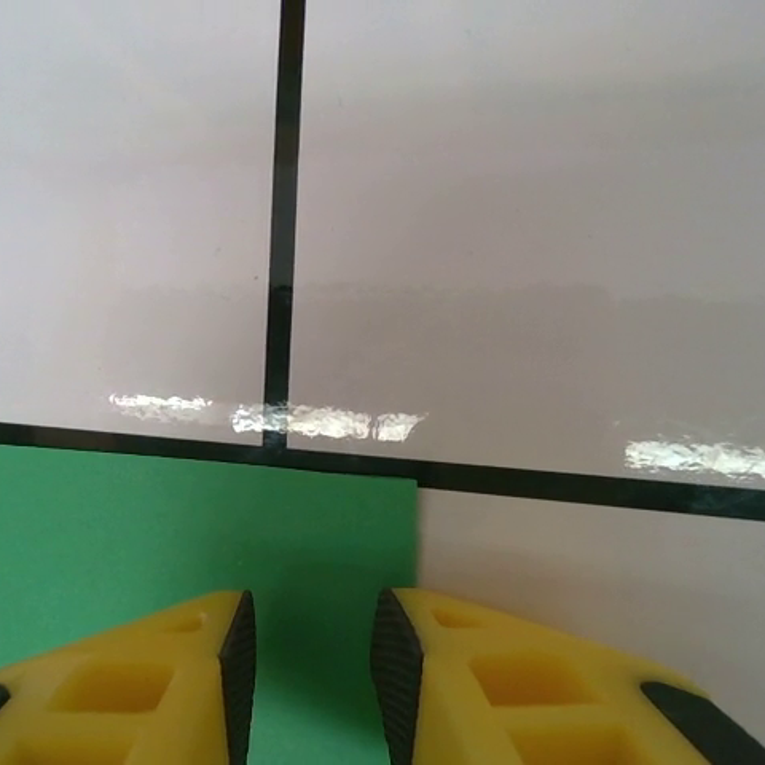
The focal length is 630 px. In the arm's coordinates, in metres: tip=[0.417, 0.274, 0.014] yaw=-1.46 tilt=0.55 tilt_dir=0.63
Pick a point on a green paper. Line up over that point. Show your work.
Green paper: at (118, 528)
Spot straight below the gripper: (325, 616)
Gap right in the picture ≈ -0.035 m
Gap up in the picture ≈ 0.012 m
Picture right, in the arm's axes = (cos(yaw), sin(yaw)) = (cos(-1.46), sin(-1.46)) = (0.111, -0.994)
Picture up, in the arm's axes = (-sin(yaw), cos(yaw)) = (0.994, 0.111)
Move = gap right × picture right + gap up × picture up = -0.035 × (0.111, -0.994) + 0.012 × (0.994, 0.111) = (0.008, 0.036) m
New position = tip + move = (0.417, 0.274) + (0.008, 0.036) = (0.425, 0.310) m
Length of the move = √(0.008² + 0.036²) = 0.037 m
Lined up before the move (within 0.02 m)? 0.037 ≥ 0.02, so no
